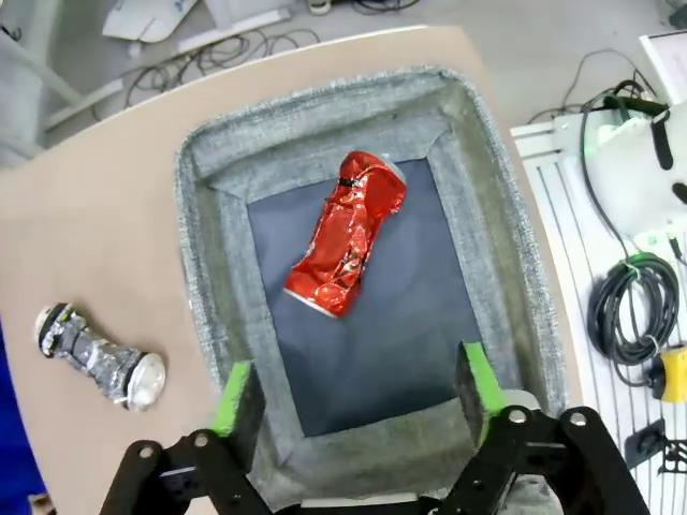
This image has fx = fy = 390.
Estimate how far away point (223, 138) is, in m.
0.27
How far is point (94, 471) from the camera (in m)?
0.31
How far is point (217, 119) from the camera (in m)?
0.25
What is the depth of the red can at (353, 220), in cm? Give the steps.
Physical span ≈ 11.5 cm
Edge pixels: (311, 306), (383, 161)
Apparent span = √((383 - 311)² + (306 - 161)²) = 162 px
Distance = focal length · physical span / apparent span = 390 · 11.5 / 162 = 27.7 cm
